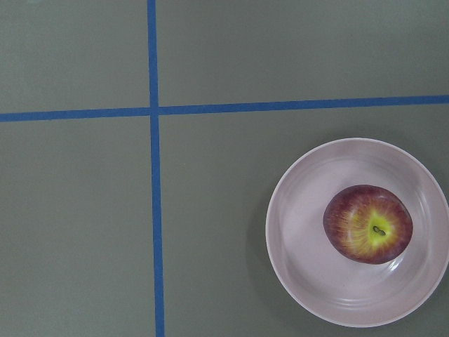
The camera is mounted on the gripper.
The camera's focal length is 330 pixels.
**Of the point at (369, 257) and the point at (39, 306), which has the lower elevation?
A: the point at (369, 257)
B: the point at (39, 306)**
B

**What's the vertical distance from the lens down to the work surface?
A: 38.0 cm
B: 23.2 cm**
A

